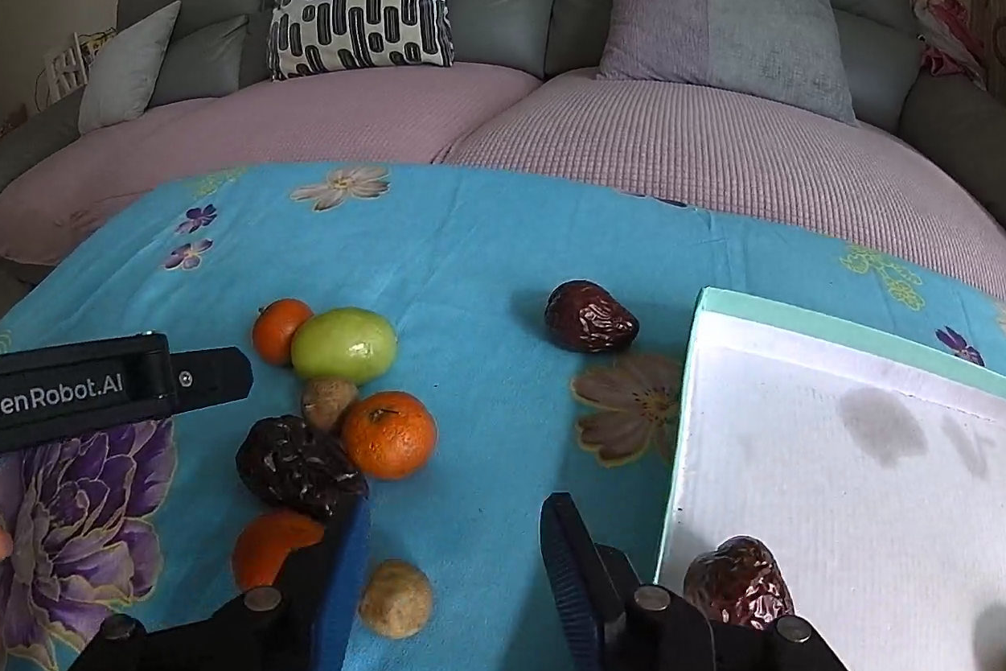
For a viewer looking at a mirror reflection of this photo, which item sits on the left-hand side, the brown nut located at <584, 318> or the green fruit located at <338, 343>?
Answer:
the brown nut
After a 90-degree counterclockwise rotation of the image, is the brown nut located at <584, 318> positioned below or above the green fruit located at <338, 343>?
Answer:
above
